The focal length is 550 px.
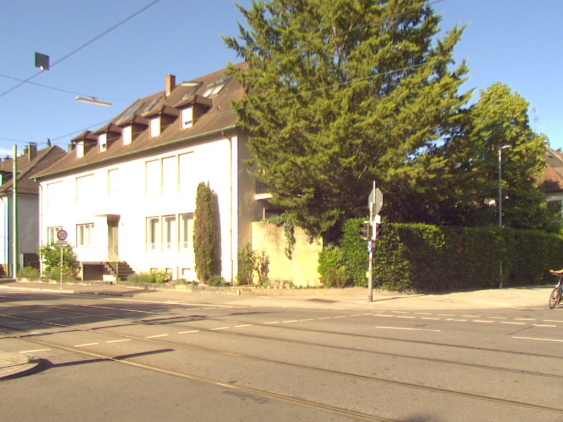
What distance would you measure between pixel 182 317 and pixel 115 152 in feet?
75.7

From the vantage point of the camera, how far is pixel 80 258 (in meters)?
36.5

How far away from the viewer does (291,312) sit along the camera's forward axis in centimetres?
1640

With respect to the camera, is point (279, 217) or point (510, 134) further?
point (510, 134)

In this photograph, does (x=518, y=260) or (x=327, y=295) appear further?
(x=518, y=260)

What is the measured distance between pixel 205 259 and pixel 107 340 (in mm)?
15962

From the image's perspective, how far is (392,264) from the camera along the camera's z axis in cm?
2191

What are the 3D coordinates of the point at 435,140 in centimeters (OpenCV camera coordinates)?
(618, -273, 2232)

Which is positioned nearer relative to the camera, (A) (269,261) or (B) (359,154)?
(B) (359,154)

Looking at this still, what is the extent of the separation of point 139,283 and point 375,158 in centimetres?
1377

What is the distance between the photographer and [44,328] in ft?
39.5

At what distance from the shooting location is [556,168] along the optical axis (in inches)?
1932

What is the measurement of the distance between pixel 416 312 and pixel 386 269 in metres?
3.99

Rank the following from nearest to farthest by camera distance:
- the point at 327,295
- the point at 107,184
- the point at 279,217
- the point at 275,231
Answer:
the point at 327,295 → the point at 275,231 → the point at 279,217 → the point at 107,184

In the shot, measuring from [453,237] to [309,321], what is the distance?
12631 millimetres

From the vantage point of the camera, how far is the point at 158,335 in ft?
35.4

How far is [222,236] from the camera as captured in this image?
87.7 ft

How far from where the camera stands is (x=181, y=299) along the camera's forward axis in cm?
2260

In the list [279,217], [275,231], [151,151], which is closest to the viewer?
[275,231]

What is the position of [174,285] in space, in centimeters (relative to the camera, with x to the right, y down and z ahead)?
(-516, 351, 2636)

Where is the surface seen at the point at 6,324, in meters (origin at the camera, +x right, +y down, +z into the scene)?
(-6.50, 2.61, 12.77)

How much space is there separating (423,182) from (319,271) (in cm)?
572

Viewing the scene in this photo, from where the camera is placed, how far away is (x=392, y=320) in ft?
46.4
